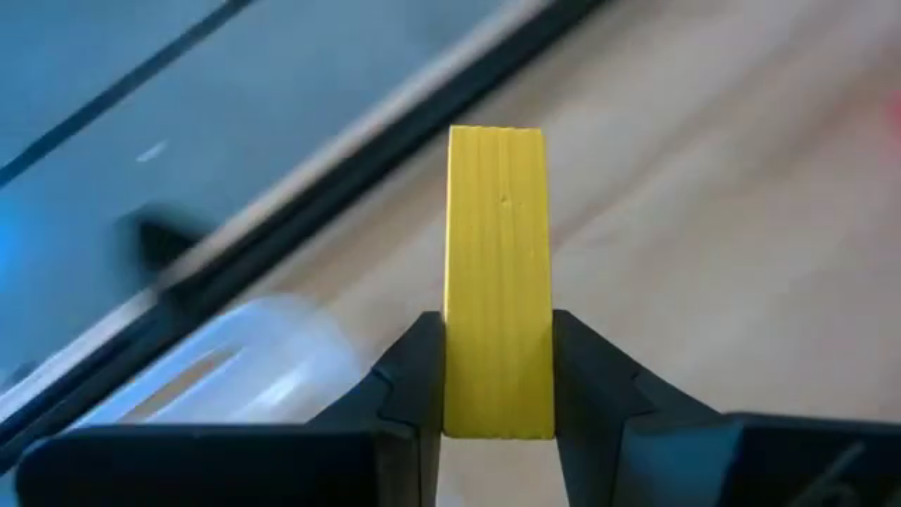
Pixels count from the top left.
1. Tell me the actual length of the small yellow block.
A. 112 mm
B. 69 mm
B
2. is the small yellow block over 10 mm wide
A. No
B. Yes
B
